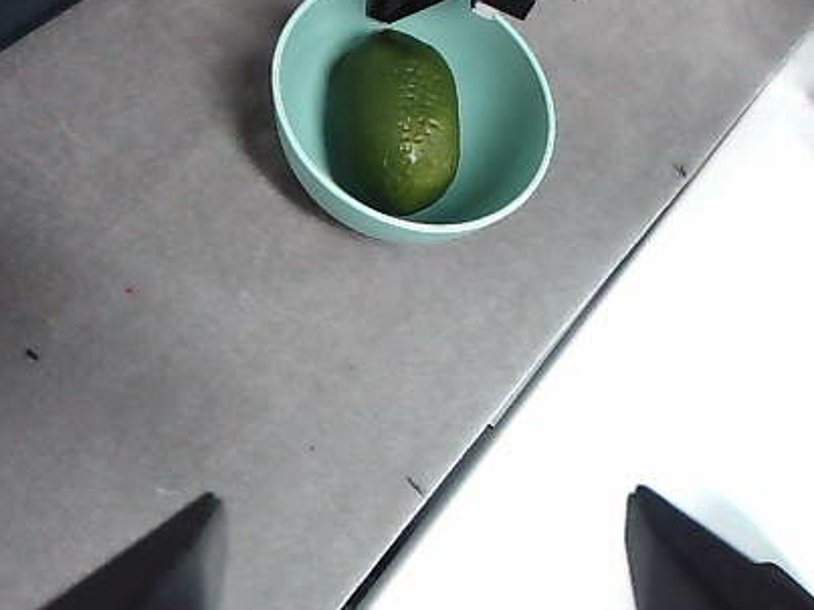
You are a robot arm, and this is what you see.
Q: The whole avocado at pixel (394,118) on the left side of the tool? Reply YES or NO.
A: YES
Q: How far should the end effector advance along its axis to be level with the bowl at pixel (505,136)?
A: roughly 30.5 centimeters
Q: My fingers vs the bowl at pixel (505,136): how far apart, left to right?
A: 3.3 centimeters to the right
Q: 40 centimeters forward along the gripper axis — would that still leave it short of the whole avocado at pixel (394,118)? Reply YES or NO.
A: NO
